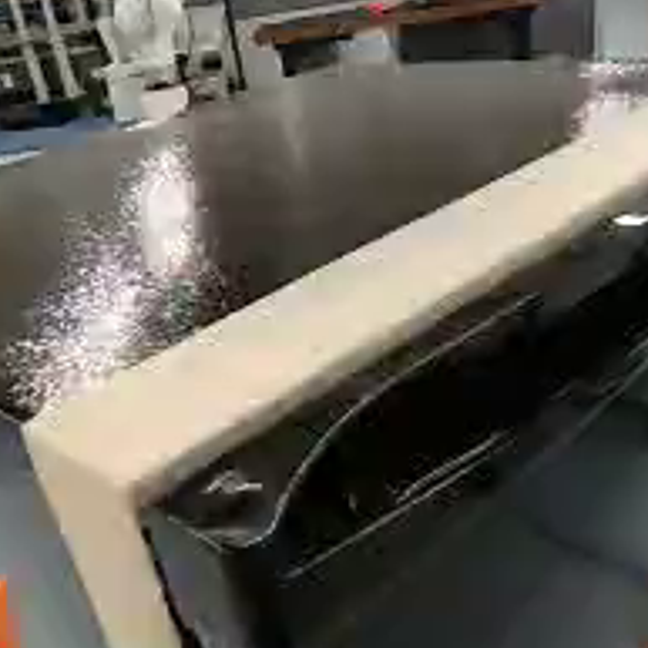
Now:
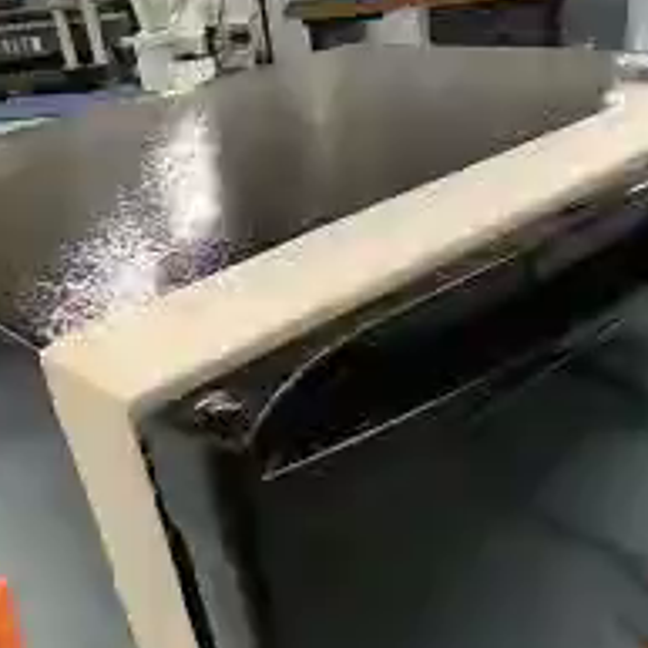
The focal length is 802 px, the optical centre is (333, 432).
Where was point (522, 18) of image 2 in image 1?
[492, 33]
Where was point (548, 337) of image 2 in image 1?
[589, 376]
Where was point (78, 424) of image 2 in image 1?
[71, 507]
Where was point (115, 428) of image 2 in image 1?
[110, 506]
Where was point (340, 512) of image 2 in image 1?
[378, 596]
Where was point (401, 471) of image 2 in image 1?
[441, 543]
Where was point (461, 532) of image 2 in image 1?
[505, 599]
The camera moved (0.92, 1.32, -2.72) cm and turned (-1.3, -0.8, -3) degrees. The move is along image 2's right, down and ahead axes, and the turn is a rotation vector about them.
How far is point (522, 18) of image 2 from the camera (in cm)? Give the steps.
Match in image 1: (492, 33)
Lens distortion: small
Corrected for the turn = (492, 33) rotated by (1.3, 0.8, 3) degrees = (527, 18)
Shift in x = 527 - 522 = 5 px, too small to triangulate
Depth by eye ~ 305.7 cm
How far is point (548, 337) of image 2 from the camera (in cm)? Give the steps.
Match in image 1: (589, 376)
Lens distortion: small
Corrected for the turn = (589, 376) rotated by (1.3, 0.8, 3) degrees = (605, 371)
Shift in x = 605 - 548 = 57 px
Pixels from centre = 605 - 333 = 272 px
Depth = (focal length * move right - pixels from centre * move ahead) / shift = (802 * 0.92 - 272 * (-2.72)) / 57 = (737.84 - (-739.84)) / 57 = 1477.68 / 57 = 25.9 cm
